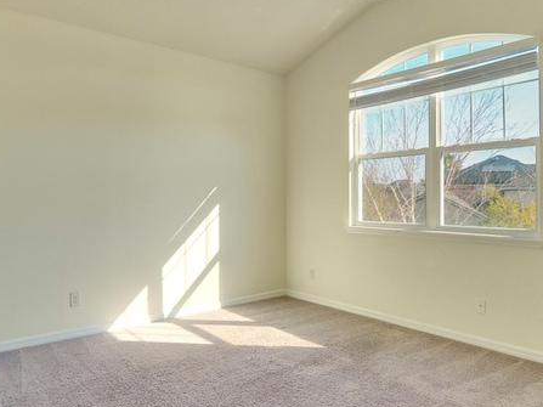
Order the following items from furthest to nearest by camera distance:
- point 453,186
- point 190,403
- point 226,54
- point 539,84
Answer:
point 226,54
point 453,186
point 539,84
point 190,403

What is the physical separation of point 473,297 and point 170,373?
7.34ft

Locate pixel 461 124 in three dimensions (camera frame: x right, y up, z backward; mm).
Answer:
(1511, 630, -3241)

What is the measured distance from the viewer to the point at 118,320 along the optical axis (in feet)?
11.6

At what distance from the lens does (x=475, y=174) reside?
315cm

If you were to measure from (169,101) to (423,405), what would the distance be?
10.1 ft

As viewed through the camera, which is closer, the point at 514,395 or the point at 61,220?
the point at 514,395

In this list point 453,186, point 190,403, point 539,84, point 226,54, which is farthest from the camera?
point 226,54

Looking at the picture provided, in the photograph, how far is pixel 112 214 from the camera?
3.46m

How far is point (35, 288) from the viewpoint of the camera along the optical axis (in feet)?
10.2

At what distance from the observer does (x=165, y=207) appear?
3.78 metres

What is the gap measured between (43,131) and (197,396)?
221cm

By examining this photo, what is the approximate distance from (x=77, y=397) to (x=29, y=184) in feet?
5.19

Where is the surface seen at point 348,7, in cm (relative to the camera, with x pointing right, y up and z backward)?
(69, 176, -365)

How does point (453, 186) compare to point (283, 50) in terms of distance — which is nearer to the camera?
point (453, 186)

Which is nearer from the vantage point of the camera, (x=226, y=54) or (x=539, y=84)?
(x=539, y=84)

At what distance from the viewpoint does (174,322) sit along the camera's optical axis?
3713mm

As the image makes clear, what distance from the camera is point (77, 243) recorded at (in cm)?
329

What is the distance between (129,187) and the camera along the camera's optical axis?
3547 mm

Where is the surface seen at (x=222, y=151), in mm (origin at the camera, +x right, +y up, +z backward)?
(-490, 531, -4180)

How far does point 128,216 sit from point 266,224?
1.56 m

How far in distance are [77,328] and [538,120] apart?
3.74 metres

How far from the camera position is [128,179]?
3538 millimetres
